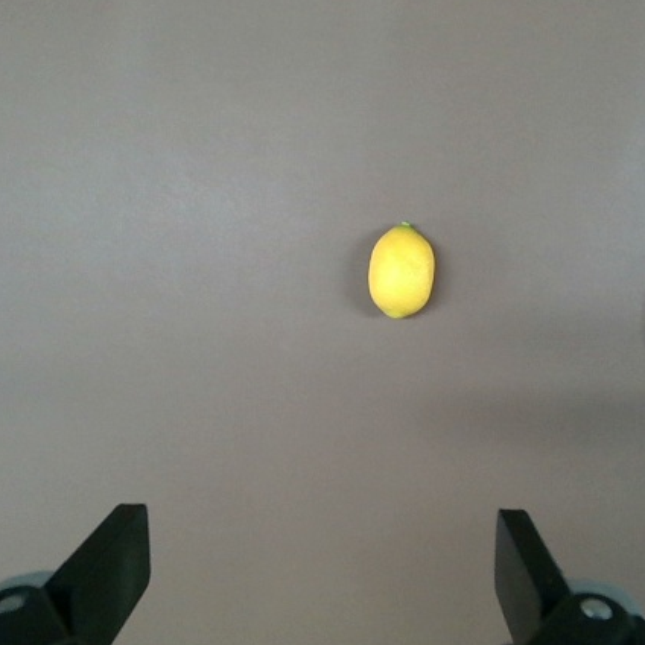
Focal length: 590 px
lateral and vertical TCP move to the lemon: Right 4.8 cm, up 7.7 cm.
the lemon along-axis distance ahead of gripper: 39.3 cm.
